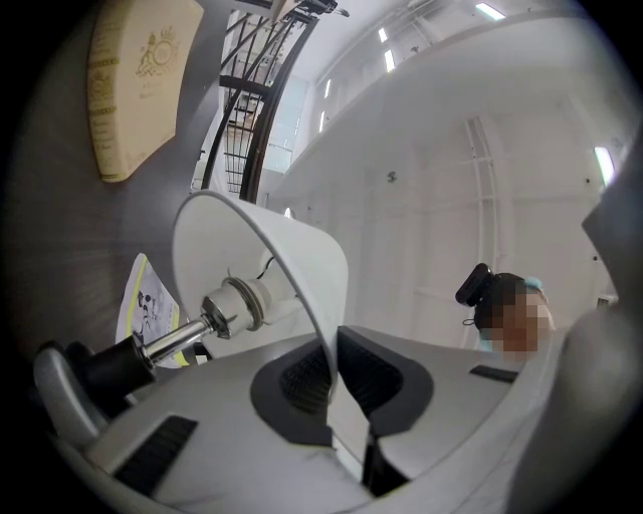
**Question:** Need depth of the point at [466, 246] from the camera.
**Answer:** ~152.5 centimeters

